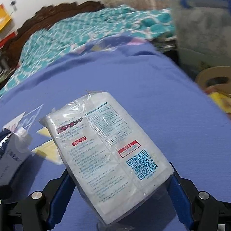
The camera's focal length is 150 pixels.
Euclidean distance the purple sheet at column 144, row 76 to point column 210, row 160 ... 202 mm
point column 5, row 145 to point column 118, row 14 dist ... 1548 mm
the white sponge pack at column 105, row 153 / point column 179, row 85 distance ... 189 mm
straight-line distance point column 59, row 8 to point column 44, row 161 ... 2353 mm
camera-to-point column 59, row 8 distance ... 1680 mm
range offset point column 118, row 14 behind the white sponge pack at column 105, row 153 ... 1168 mm
